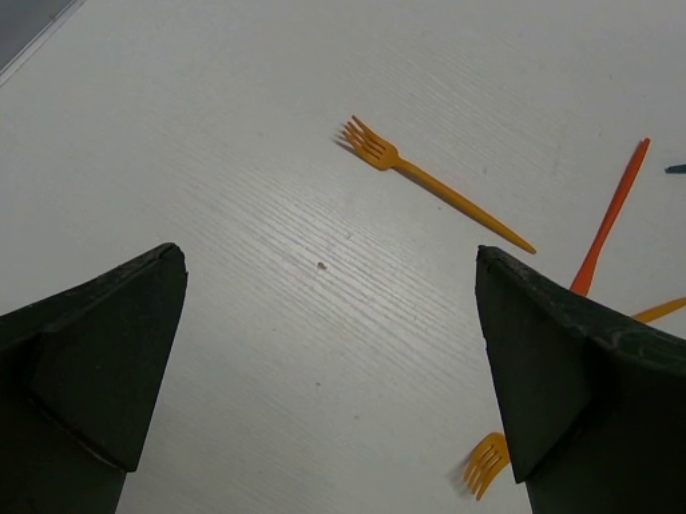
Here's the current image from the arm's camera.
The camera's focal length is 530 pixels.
(1) How far ahead of the fingertips is the red-orange knife at <611, 213>, measured along the gripper's pointing direction? Tell me briefly.
Solution: About 18.5 cm.
(2) how far left-right is the orange fork at <431, 184> relative to the hand
Tell me briefly.
Solution: Approximately 6.9 cm to the right.
(3) So is the red-orange knife at <611, 213> left of the fingers, or right of them? Tell me briefly.
Solution: The answer is right.
(4) What's the camera depth reading for the orange fork at <431, 184>? Tell me briefly.
Solution: Somewhere near 40.3 cm.
